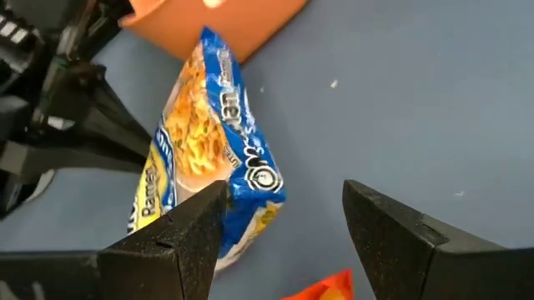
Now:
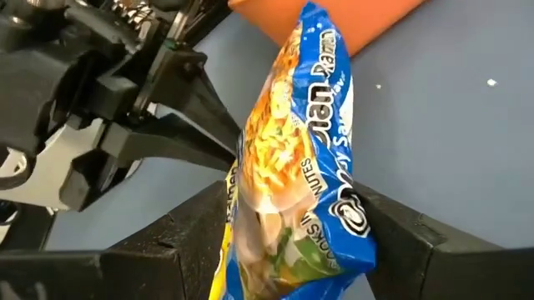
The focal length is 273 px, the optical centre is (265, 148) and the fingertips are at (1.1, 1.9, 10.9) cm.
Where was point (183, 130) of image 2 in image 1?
[90, 139]
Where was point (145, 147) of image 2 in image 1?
[51, 160]
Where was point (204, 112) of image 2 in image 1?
[108, 122]
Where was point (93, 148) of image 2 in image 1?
out of view
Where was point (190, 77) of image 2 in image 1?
[89, 89]
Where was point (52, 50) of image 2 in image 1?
out of view
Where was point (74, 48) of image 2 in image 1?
out of view
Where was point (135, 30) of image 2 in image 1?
[18, 48]
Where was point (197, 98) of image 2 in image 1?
[97, 110]
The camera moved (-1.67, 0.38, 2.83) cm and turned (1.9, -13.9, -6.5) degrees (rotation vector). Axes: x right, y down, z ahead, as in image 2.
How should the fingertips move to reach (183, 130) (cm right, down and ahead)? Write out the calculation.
Same point in image 1: (90, 139)
Lens distortion: small, but the parallax is too slight for a reliable depth
Estimated depth ≈ 17.6 cm
Right of the camera = (x - centre x) × depth / focal length = (183 - 265) × 17.6 / 273 = -5.3 cm
Down from the camera = (y - centre y) × depth / focal length = (130 - 148) × 17.6 / 273 = -1.2 cm
Offset = (right, down, depth) - fingertips = (-5.3, -1.2, 17.6) - (1.1, 1.9, 10.9) = (-6.4, -3.1, 6.7) cm
Between the fingers? no
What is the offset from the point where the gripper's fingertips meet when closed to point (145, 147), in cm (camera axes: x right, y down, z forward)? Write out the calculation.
Same point in image 1: (51, 160)
Lens distortion: small
Corrected for the turn = (51, 160) rotated by (-1.9, 13.9, 6.5) degrees = (142, 149)
Disparity in x = 142 - 145 = -3 px, too small to triangulate
Estimated depth ≈ 16.1 cm
Right of the camera = (x - centre x) × depth / focal length = (145 - 265) × 16.1 / 273 = -7.1 cm
Down from the camera = (y - centre y) × depth / focal length = (147 - 148) × 16.1 / 273 = -0.1 cm
Offset = (right, down, depth) - fingertips = (-7.1, -0.1, 16.1) - (1.1, 1.9, 10.9) = (-8.2, -2.0, 5.2) cm
Between the fingers? no
